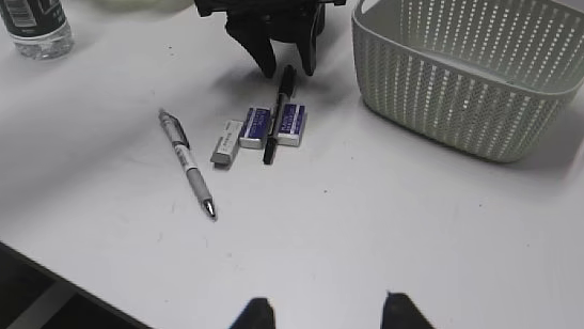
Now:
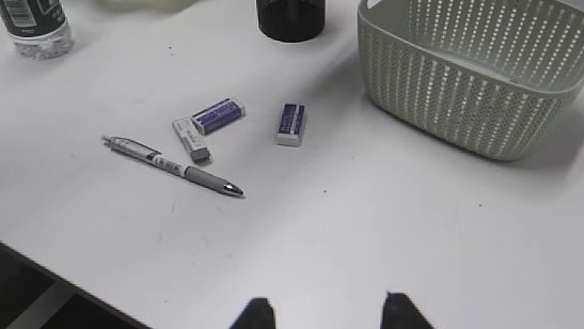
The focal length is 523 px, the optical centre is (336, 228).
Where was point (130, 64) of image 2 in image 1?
[130, 65]
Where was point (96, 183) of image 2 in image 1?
[96, 183]
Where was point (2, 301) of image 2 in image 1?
[2, 301]
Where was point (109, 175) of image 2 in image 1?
[109, 176]
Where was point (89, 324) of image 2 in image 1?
[88, 324]
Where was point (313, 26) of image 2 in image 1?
[312, 26]
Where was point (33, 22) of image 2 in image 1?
[33, 22]
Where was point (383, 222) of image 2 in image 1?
[383, 223]
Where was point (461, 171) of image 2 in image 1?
[460, 172]
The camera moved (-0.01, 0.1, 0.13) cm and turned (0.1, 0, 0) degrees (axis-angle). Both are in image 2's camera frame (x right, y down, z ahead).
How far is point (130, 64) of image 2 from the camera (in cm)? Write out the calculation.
Same point in image 1: (130, 65)
Lens distortion: small
With the camera's turn undone = (130, 65) rotated by (-0.1, 0, 0) degrees = (130, 66)
Disparity in y = 66 − 64 = 2 px, too small to triangulate
Depth by eye ≈ 54.6 cm
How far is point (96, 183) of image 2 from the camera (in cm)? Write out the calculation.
Same point in image 1: (96, 183)
Lens distortion: small
With the camera's turn undone = (96, 183) rotated by (-0.1, 0, 0) degrees = (96, 184)
Disparity in y = 184 − 183 = 1 px, too small to triangulate
Depth by eye ≈ 44.5 cm
